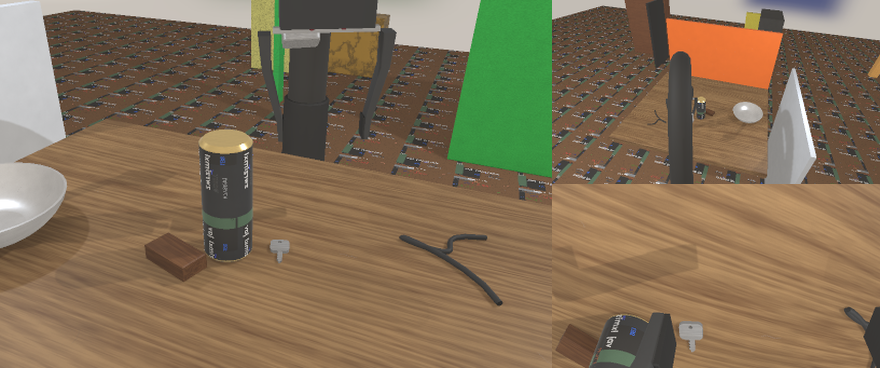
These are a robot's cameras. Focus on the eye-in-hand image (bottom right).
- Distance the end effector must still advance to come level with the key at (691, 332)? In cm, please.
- 8.6 cm
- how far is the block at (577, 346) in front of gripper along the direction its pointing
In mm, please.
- 66 mm
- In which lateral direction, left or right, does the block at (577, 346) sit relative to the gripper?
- left
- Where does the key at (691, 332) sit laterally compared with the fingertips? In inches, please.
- left 2.3 in
